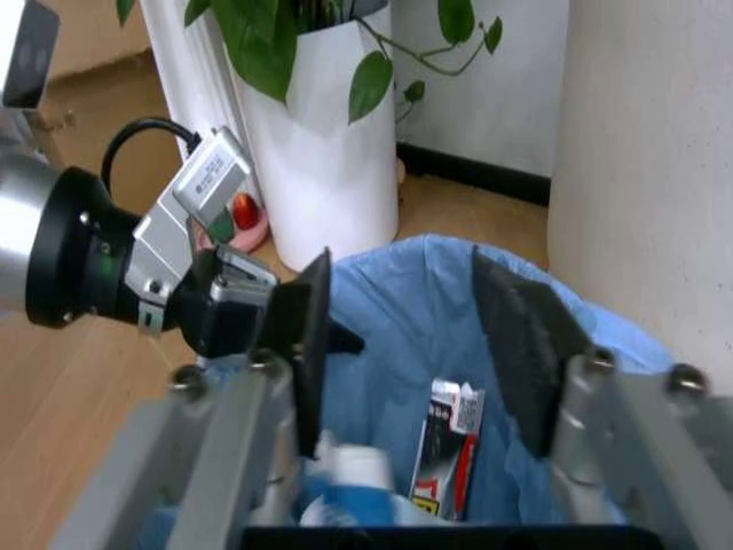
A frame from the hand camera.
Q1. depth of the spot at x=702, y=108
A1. 30 centimeters

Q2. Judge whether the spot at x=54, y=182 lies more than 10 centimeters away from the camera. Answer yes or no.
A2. yes

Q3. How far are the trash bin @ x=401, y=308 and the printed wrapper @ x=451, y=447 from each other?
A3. 9 centimeters

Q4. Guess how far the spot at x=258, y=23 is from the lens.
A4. 57 centimeters

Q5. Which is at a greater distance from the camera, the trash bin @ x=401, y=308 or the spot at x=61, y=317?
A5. the trash bin @ x=401, y=308

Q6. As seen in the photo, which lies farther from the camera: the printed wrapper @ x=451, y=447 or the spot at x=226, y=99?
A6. the spot at x=226, y=99

